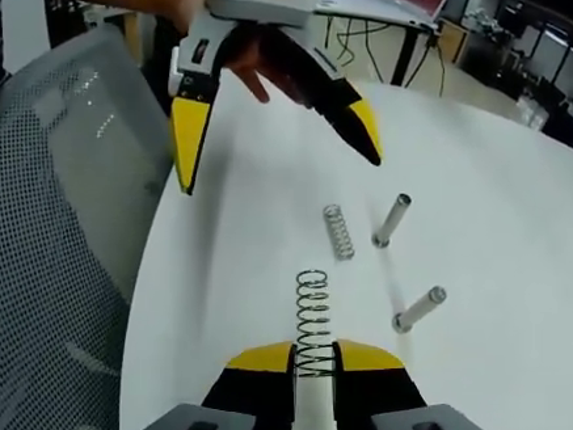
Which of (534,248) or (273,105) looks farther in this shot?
(273,105)

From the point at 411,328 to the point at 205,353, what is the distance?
153mm

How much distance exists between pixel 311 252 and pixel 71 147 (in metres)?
0.225

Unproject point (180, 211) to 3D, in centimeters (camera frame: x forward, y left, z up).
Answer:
(24.6, 9.9, 0.4)

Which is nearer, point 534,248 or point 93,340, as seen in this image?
point 93,340

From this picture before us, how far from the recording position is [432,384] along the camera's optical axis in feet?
0.521

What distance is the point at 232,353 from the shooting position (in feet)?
0.560

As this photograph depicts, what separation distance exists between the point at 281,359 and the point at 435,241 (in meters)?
0.220

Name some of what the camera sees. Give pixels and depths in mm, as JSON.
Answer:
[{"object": "held spring", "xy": [314, 312], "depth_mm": 195}]

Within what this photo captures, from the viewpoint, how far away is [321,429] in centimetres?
14.0

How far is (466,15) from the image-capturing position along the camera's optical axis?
3.152 m

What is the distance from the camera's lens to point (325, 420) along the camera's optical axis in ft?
0.472

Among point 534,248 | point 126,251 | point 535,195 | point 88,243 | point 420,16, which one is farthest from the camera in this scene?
point 420,16

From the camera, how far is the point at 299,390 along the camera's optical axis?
15.7 centimetres

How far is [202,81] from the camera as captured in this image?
0.447ft

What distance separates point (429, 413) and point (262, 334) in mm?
147

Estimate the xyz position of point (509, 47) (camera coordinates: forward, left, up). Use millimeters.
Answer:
(2889, -3672, 2896)

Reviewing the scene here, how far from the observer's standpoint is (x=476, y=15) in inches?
117.92
